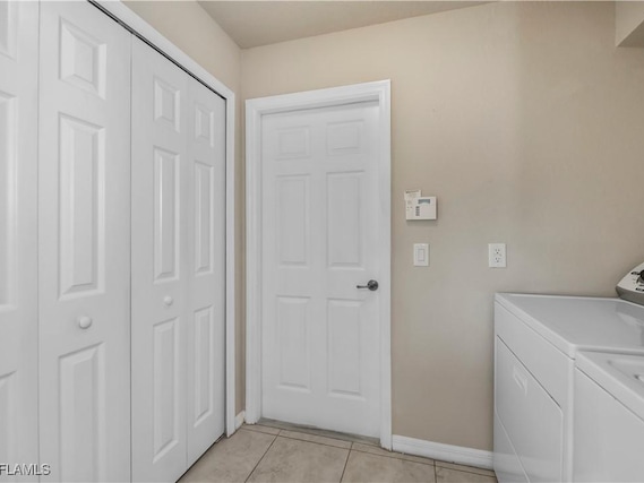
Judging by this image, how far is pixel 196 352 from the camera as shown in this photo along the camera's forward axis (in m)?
1.74

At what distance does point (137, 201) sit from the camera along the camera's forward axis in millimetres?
1368

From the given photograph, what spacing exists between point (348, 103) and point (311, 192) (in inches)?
23.6

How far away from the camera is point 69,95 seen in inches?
43.5

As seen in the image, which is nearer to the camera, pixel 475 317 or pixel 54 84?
pixel 54 84

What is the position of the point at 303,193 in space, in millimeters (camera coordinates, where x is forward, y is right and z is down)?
(2034, -114, -312)

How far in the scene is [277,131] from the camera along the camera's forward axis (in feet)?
6.88

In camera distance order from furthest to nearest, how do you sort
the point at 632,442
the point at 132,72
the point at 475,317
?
the point at 475,317 → the point at 132,72 → the point at 632,442

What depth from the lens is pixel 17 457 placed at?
3.20 ft

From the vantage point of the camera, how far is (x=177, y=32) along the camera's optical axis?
62.1 inches

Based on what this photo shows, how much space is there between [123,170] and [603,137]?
7.35 ft

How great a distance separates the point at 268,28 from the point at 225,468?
253 cm

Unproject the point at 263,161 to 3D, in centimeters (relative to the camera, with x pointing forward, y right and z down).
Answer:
(212, -39, -55)

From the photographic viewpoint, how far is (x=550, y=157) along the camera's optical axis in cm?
156

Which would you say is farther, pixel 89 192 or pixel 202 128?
pixel 202 128

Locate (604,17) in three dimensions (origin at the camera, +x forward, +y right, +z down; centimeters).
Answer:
(148, 141, -112)

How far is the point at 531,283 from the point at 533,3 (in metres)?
1.47

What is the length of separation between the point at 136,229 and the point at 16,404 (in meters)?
0.68

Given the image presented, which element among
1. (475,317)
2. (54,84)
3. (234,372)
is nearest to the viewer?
(54,84)

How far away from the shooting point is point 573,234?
5.00 feet

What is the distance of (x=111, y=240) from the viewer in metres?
1.26

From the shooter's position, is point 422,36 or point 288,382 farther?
point 288,382

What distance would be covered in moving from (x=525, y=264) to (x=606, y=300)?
364 mm
